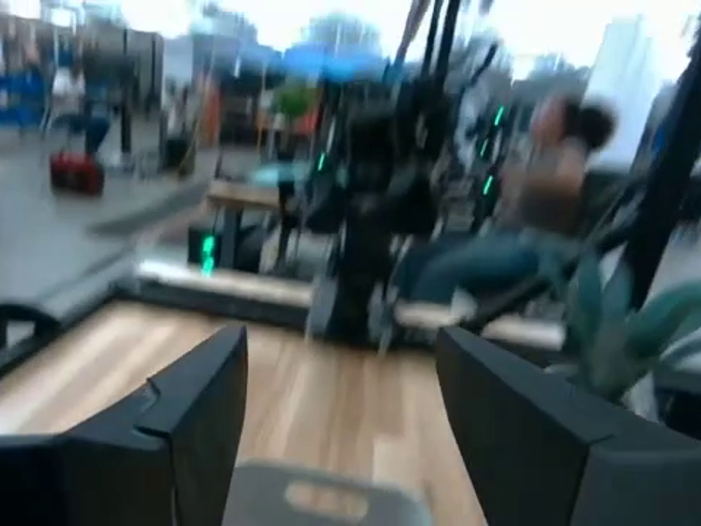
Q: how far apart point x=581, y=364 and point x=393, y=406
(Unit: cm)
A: 20.5
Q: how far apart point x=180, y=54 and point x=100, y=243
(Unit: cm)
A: 229.5
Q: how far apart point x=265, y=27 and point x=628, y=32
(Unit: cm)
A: 300.9
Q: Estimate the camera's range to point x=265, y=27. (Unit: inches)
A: 175.3
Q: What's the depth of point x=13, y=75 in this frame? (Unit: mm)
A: 4435
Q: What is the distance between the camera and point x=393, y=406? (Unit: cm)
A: 56.1
